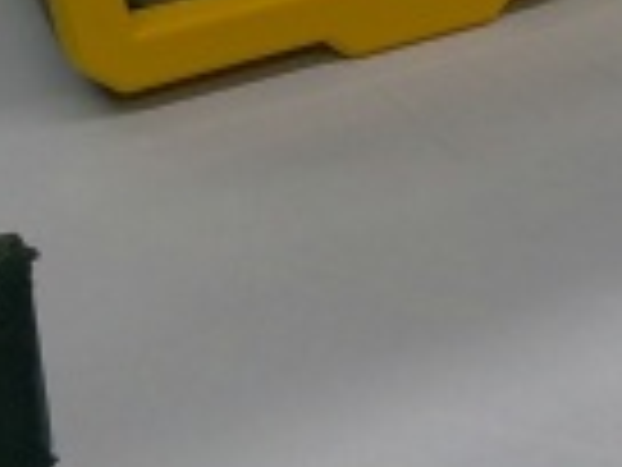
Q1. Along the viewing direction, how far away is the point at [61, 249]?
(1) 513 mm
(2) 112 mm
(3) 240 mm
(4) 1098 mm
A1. 3

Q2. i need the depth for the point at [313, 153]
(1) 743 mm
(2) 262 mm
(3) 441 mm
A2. 2

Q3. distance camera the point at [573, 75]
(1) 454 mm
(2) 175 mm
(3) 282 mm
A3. 3

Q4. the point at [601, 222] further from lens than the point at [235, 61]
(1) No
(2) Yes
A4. 1

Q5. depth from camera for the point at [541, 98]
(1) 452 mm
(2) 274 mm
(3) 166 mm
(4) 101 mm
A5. 2

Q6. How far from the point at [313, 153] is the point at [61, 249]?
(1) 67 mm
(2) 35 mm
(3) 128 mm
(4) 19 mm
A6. 1

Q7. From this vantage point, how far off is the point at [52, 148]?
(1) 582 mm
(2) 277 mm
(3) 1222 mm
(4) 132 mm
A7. 2

